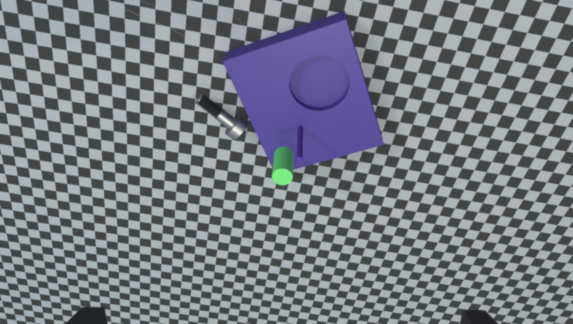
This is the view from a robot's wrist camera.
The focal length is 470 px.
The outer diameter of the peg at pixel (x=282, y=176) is 1.5 cm.
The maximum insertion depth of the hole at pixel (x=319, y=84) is 0.6 cm.
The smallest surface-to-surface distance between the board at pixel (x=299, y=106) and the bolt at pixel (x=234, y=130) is 0.4 cm.
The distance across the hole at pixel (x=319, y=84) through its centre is 4.3 cm.
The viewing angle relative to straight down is 35 deg.
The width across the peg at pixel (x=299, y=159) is 0.4 cm.
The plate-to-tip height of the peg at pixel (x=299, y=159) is 4.2 cm.
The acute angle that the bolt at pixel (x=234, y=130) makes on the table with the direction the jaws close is 42 deg.
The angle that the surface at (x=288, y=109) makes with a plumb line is 90 deg.
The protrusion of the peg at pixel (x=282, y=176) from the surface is 2.9 cm.
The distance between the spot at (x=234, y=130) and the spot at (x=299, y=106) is 5.3 cm.
